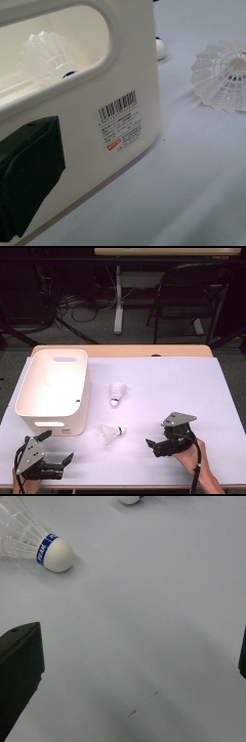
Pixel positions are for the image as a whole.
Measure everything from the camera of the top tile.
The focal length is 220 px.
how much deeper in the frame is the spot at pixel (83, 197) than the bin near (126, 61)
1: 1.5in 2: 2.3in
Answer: 1
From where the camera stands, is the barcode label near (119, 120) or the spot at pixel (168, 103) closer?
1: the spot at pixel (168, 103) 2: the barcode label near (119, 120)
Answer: 2
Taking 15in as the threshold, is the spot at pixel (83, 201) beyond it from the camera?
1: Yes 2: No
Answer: 2
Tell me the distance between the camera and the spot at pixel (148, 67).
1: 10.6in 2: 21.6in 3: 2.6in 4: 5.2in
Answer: 4
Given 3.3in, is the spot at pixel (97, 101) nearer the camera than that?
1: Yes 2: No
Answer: 2
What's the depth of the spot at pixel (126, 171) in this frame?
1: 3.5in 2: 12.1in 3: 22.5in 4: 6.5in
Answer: 4
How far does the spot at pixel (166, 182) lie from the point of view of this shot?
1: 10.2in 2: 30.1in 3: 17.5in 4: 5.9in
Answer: 4
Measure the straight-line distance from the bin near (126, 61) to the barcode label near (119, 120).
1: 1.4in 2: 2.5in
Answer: 1
